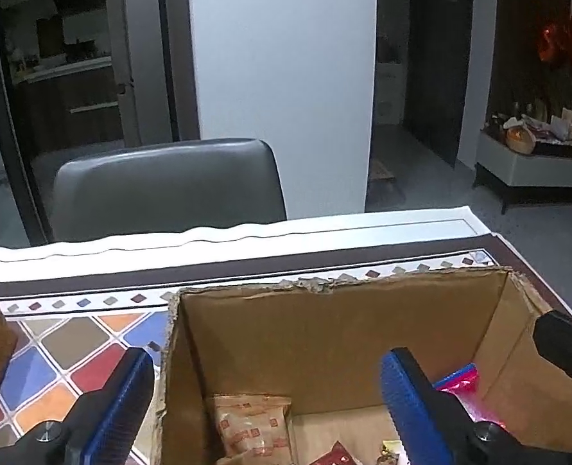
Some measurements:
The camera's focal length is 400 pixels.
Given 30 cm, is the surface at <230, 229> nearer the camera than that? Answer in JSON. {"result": false}
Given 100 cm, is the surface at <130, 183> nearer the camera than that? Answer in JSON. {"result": true}
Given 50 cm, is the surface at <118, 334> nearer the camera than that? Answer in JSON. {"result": true}
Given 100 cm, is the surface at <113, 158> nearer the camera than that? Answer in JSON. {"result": true}
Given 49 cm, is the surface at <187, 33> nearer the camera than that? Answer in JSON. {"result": false}
